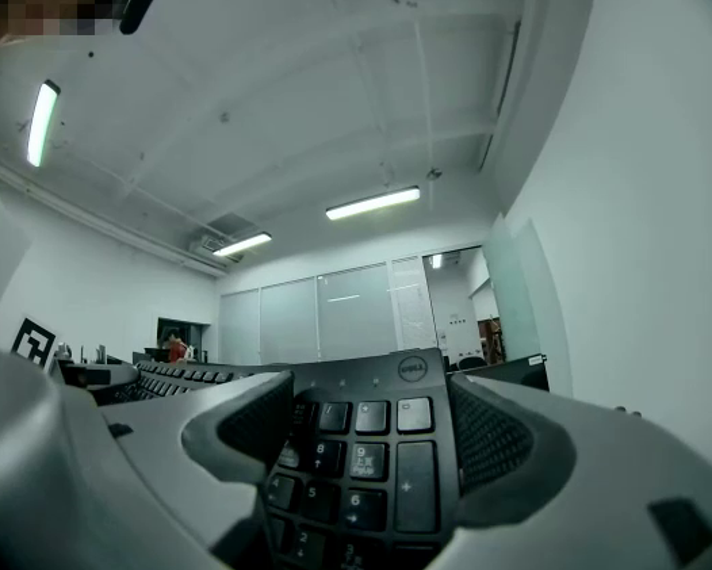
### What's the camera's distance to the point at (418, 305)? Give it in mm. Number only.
2612

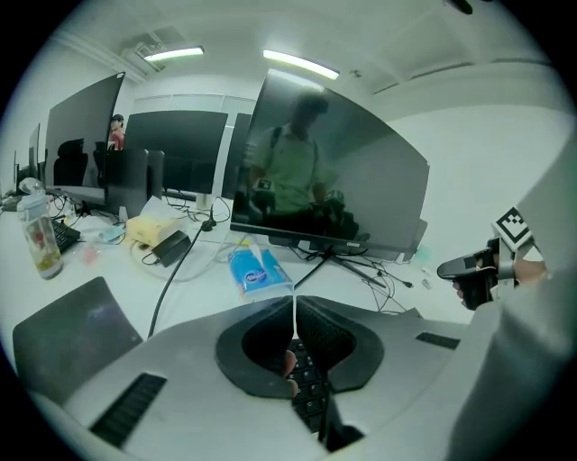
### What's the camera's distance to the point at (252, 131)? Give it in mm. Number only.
214

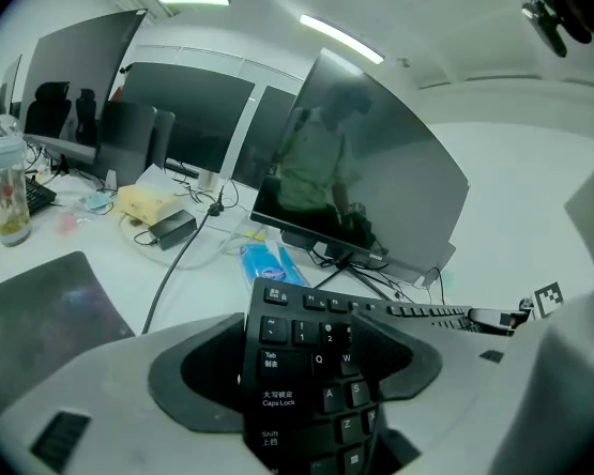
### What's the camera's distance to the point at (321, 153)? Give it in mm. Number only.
258

